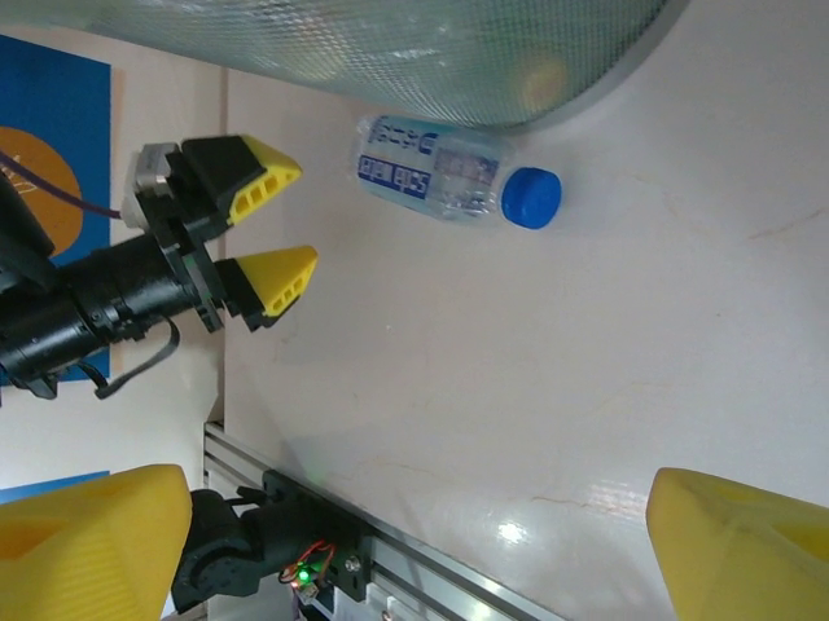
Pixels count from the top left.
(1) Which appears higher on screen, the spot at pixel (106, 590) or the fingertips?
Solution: the fingertips
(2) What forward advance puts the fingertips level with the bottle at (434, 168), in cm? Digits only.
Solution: 23.8
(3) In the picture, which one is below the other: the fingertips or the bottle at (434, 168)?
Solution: the fingertips
